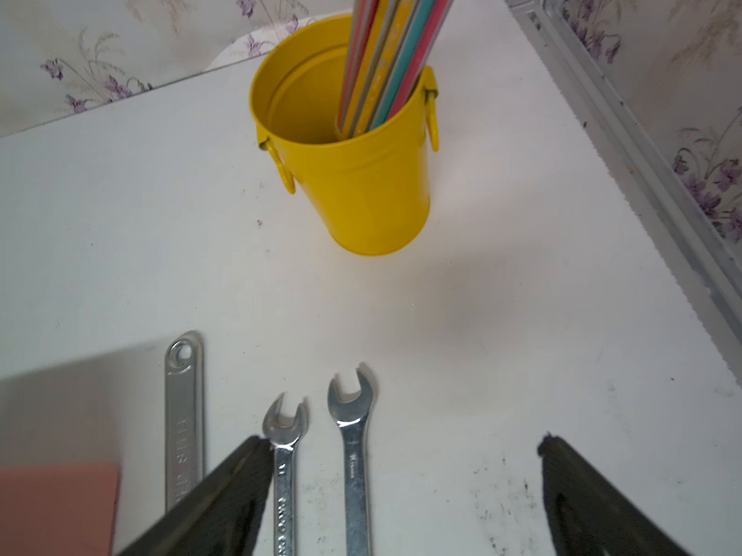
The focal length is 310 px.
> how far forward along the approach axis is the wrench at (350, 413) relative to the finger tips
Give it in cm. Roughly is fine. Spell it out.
Nine centimetres
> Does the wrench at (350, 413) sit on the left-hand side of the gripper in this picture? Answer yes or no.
Yes
